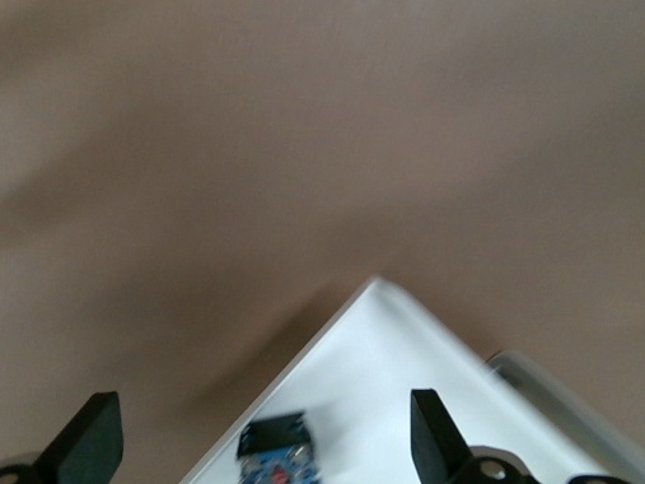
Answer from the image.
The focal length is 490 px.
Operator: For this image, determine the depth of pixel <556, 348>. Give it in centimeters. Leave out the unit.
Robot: 34.8
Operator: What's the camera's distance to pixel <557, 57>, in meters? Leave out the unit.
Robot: 0.308
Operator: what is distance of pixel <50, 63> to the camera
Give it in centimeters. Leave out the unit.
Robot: 28.5
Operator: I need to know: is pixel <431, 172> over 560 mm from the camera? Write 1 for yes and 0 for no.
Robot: 0
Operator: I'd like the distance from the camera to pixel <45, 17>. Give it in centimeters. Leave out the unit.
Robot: 27.9
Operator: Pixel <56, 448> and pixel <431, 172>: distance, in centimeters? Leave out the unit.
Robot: 25.9
